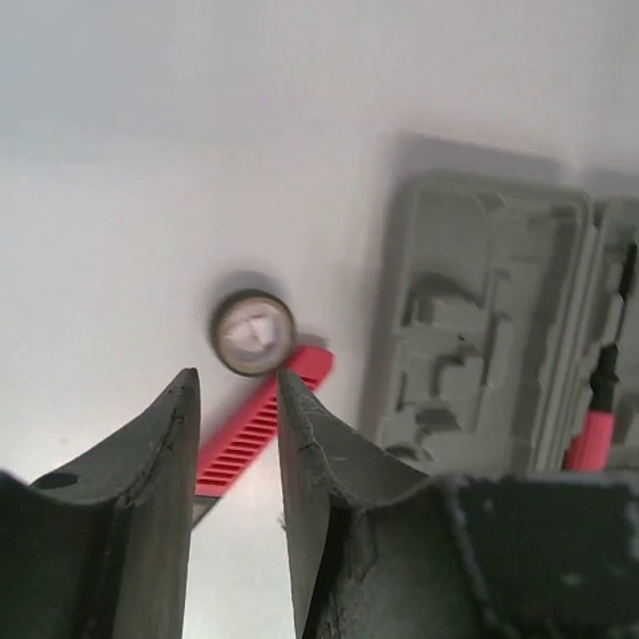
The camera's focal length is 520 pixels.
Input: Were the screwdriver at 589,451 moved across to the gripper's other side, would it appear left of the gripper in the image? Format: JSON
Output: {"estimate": "yes"}
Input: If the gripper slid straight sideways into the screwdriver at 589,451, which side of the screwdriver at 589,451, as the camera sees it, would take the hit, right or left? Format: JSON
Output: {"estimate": "left"}
